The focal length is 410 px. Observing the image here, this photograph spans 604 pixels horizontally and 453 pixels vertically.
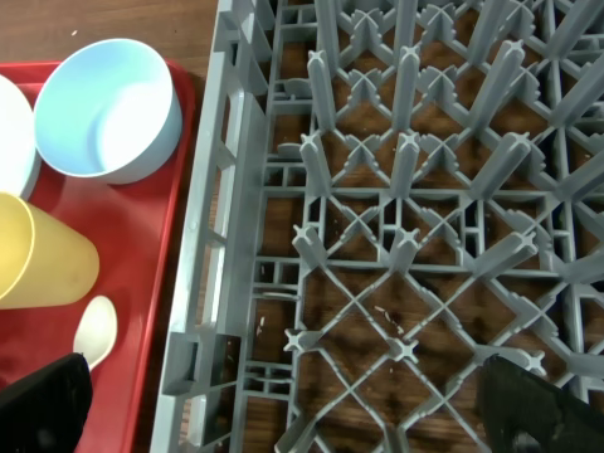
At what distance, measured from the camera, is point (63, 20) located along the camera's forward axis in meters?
0.406

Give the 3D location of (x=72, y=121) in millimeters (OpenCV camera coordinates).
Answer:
(-195, -90, 337)

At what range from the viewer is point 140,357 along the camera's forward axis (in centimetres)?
28.4

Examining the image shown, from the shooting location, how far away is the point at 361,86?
297 mm

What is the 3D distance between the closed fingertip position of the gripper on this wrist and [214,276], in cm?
14.9

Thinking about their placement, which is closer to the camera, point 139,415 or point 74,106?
point 139,415

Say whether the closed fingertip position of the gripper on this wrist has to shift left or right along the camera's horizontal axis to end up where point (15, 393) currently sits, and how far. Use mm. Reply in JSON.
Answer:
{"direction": "left", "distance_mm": 46}

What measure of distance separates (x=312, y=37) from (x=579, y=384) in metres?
0.307

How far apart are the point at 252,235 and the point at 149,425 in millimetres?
152

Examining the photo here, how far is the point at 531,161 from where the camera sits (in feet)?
0.898

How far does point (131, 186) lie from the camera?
0.337m

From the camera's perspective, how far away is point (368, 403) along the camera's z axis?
261 millimetres

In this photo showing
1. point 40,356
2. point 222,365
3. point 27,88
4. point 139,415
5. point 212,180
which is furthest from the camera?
point 27,88

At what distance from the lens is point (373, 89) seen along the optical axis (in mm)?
297

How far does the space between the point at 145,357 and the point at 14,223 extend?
0.130 meters

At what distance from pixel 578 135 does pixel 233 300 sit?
0.824 feet

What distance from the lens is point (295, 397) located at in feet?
0.863

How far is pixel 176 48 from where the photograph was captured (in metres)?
0.370

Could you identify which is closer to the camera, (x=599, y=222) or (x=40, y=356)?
(x=599, y=222)

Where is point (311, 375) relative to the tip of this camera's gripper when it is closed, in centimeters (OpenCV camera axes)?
(1.0, 6.5, 17.7)

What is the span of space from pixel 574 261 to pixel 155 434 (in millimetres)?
257

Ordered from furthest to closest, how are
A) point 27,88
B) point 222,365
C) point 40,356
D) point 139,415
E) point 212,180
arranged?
point 27,88
point 40,356
point 139,415
point 222,365
point 212,180

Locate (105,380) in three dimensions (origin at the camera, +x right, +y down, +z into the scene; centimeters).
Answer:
(-14.7, 11.5, 29.6)

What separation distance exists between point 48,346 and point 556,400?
0.348 m

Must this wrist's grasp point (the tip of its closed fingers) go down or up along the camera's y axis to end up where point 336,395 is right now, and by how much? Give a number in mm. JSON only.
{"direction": "down", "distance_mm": 76}

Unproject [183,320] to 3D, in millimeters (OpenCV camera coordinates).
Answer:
(-59, 46, 198)

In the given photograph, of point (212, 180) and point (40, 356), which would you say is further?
point (40, 356)
